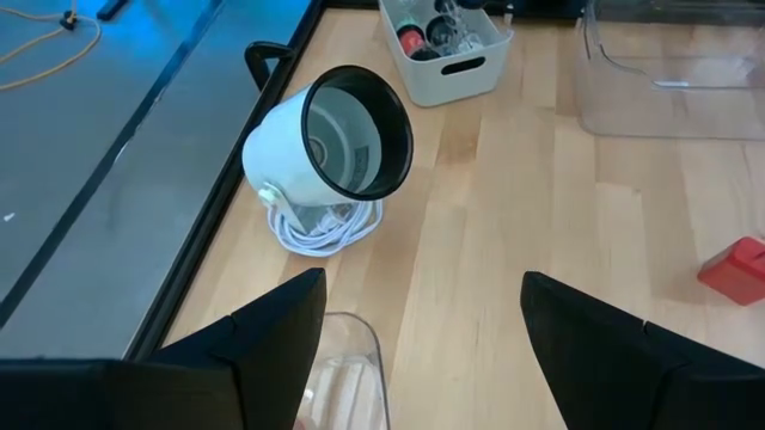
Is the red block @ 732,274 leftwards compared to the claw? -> no
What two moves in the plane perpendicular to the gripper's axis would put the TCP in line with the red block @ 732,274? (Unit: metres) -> Move the gripper 0.302 metres to the right and 0.109 metres down.
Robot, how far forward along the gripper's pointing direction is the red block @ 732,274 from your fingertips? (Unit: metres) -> 0.213 metres from the fingertips.
